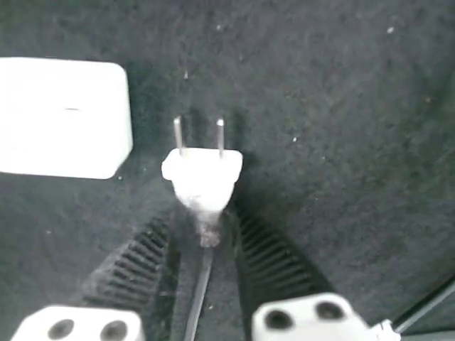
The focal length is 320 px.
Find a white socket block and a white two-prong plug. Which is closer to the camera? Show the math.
White socket block: pixel (65, 117), depth ≈ 8.5 cm
White two-prong plug: pixel (202, 174), depth ≈ 10.8 cm
Comparison: 8.5 < 10.8
Closer to the camera: white socket block
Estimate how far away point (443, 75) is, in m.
0.093
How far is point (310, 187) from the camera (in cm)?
11.3
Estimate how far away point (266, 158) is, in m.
0.108
